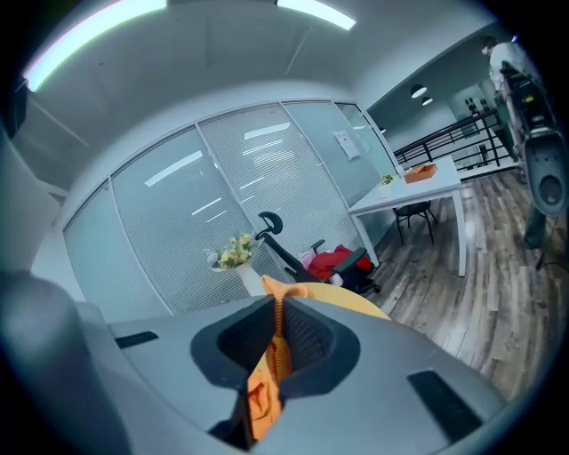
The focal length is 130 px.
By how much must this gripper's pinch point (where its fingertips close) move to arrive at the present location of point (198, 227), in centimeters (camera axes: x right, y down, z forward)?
(-69.7, -6.8, 93.5)

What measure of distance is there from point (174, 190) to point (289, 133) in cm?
137.4

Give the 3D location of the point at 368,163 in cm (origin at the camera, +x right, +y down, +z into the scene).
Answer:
(143.8, -110.0, 184.8)

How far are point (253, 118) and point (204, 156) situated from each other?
0.743 meters

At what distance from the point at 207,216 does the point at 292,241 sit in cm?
81.0

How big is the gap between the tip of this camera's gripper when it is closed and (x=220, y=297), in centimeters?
121.9

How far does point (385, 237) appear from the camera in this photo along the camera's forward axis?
169.7cm

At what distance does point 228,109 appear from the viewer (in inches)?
45.30

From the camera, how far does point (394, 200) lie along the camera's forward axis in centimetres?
82.5

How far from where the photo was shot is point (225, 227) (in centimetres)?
111.6

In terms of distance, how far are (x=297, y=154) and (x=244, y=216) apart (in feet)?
3.061

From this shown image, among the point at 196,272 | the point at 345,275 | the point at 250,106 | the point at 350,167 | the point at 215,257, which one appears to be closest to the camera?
the point at 215,257

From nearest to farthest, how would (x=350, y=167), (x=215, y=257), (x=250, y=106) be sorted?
(x=215, y=257) < (x=250, y=106) < (x=350, y=167)

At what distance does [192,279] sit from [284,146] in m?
1.620

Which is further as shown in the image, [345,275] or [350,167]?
[350,167]

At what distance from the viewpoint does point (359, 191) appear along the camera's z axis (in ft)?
5.516

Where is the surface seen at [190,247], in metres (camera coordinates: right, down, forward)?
(-0.768, 0.151, 1.010)

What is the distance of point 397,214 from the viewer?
1286 millimetres

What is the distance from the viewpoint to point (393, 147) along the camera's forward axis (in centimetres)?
233.7

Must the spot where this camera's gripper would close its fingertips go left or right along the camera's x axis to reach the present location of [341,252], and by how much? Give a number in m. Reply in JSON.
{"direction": "right", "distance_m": 0.472}

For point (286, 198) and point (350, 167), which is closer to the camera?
point (286, 198)

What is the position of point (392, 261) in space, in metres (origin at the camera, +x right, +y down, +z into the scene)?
(1.272, 0.366, 1.254)

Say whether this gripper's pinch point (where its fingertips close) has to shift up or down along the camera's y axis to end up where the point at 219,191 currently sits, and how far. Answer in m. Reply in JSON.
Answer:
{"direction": "up", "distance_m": 0.395}

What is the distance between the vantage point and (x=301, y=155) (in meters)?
1.421

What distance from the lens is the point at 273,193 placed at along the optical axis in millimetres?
1276

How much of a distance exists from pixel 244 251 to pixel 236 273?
0.696 metres
